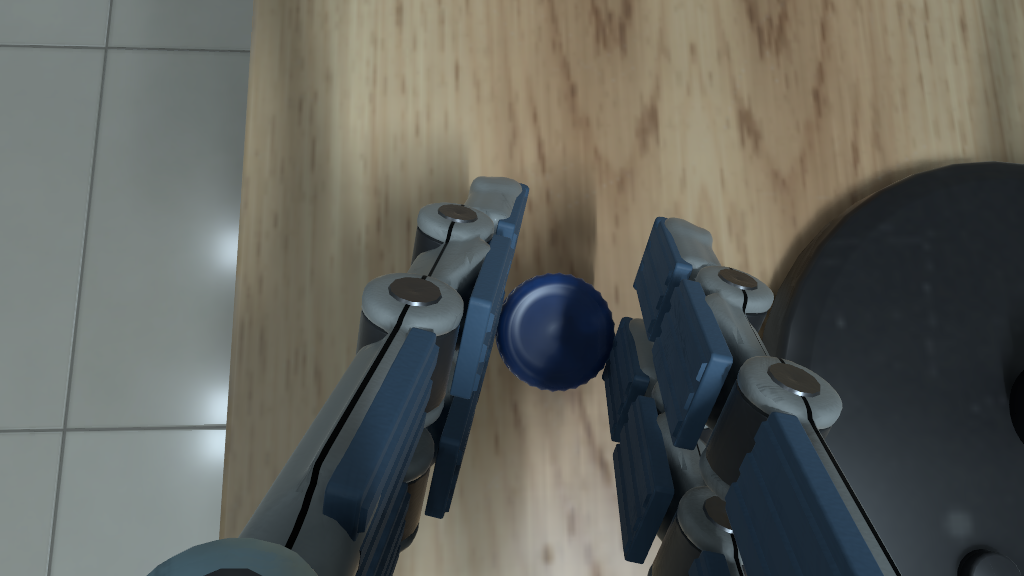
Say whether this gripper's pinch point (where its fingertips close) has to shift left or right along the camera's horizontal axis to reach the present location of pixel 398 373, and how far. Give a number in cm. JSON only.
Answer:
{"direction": "left", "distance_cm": 2.6}

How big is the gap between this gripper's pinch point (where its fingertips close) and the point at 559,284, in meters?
0.023

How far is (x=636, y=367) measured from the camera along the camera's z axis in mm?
147

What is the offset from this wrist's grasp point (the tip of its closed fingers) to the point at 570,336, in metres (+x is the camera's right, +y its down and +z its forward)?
(0.003, 0.004, 0.021)

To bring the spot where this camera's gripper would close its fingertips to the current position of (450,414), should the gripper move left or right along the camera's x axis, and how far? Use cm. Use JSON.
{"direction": "left", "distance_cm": 2.4}

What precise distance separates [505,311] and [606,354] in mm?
28

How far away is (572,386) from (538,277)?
29mm

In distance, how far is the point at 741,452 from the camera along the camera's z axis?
0.098 meters

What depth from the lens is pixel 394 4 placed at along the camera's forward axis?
234mm

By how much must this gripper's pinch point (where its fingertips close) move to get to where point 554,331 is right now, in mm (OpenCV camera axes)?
(-2, 3, 21)

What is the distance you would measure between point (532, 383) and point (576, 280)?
2.9 cm

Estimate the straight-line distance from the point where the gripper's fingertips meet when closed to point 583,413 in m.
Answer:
0.071

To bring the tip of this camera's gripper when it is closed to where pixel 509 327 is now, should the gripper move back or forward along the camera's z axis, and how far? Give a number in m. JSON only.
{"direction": "forward", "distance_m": 0.020}

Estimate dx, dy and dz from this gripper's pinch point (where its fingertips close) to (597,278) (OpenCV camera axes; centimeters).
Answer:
(1.6, -1.2, 7.2)

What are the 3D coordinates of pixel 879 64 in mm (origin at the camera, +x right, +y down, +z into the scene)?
(136, -83, 244)

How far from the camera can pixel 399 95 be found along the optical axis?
0.227 m

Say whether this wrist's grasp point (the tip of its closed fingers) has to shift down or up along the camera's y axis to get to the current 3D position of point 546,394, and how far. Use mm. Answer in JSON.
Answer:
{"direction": "down", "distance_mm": 26}

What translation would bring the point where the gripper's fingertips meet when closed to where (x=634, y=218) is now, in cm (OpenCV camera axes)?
(2.9, -3.2, 7.7)

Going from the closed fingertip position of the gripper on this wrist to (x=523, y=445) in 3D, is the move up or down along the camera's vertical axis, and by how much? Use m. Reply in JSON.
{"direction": "down", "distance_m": 0.041}

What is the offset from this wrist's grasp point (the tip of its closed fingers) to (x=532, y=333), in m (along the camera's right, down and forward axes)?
(-0.007, 0.003, 0.020)
